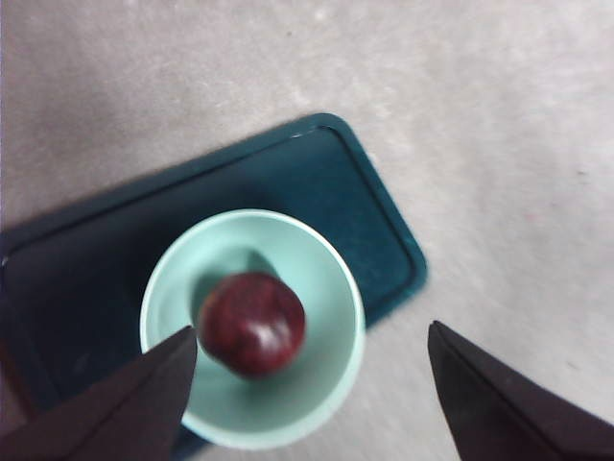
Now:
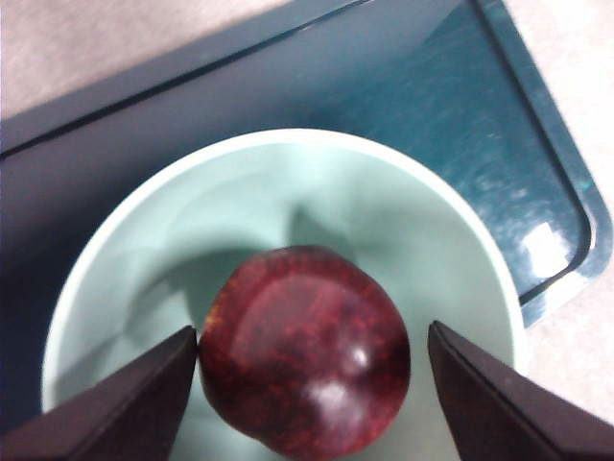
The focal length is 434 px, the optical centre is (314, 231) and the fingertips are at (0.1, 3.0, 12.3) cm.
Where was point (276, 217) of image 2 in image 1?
[239, 255]
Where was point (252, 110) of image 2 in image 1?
[226, 197]
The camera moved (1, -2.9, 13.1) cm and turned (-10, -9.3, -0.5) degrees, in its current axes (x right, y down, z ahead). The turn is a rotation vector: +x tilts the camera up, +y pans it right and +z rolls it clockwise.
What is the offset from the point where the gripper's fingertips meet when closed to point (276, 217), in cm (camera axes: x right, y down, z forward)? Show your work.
Match in image 1: (239, 255)
Lens distortion: small
Without the rotation = (239, 255) rotated by (10, 9.3, 0.5) degrees = (310, 179)
Shift in y = 179 - 217 = -38 px
Pixels from centre = 179 - 231 = -52 px
Depth = (focal length * move down - pixels from centre * move ahead) / shift = (434 * (-2.9) - (-52) * 13.1) / (-38) = (-1258.6 - (-681.2)) / (-38) = -577.4 / (-38) = 15.2 cm
Right of the camera = (x - centre x) * depth / focal length = (276 - 314) * 15.2 / 434 = -1.3 cm
Down from the camera = (y - centre y) * depth / focal length = (217 - 231) * 15.2 / 434 = -0.5 cm
From the fingertips = (right, down, depth) - fingertips = (-1.3, -0.5, 15.2) - (0.1, 3.0, 12.3) = (-1.4, -3.5, 2.9) cm
Between the fingers? no
